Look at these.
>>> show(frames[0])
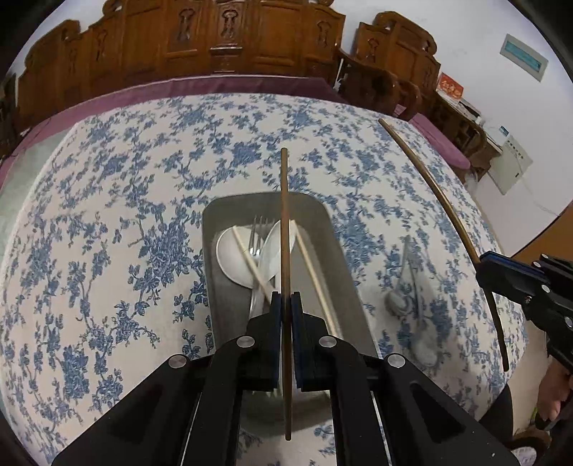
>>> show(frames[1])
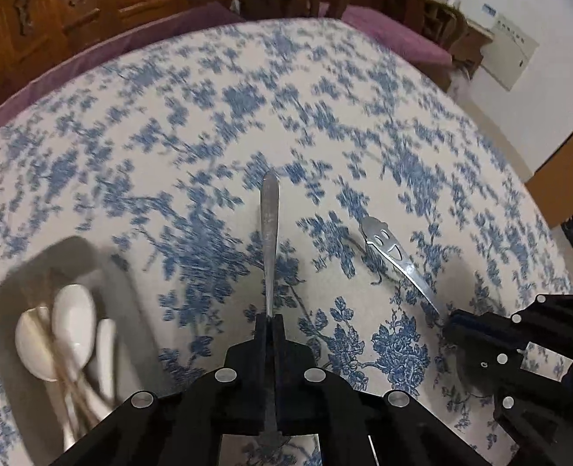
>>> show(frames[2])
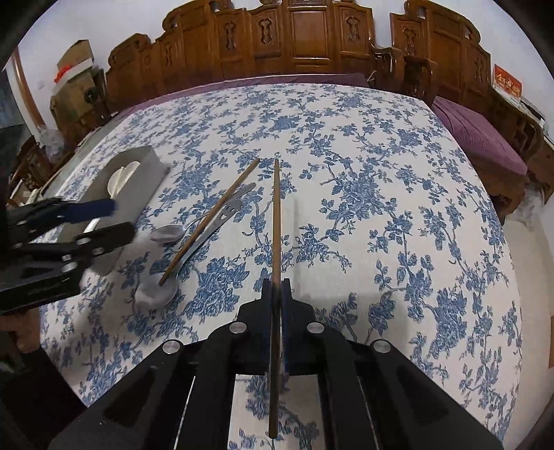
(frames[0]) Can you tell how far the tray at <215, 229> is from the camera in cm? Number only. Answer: 20.3
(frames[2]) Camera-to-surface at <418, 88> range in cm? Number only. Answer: 52.1
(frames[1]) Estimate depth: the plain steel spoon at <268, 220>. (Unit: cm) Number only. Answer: 14.8
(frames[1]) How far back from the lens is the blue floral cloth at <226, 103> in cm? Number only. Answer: 27.9
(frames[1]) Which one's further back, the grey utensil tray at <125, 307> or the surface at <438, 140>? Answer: surface at <438, 140>
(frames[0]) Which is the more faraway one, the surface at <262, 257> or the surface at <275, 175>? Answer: surface at <275, 175>
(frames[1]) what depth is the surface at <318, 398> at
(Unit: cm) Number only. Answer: 6.9
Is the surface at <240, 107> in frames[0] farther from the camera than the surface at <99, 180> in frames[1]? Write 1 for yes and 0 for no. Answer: 1
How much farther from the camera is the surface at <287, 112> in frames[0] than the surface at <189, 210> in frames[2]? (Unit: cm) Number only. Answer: 17.2
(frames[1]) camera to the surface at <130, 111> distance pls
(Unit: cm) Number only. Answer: 26.6
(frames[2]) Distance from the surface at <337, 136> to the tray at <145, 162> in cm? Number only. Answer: 29.9
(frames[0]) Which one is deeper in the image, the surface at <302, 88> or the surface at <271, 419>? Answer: surface at <302, 88>
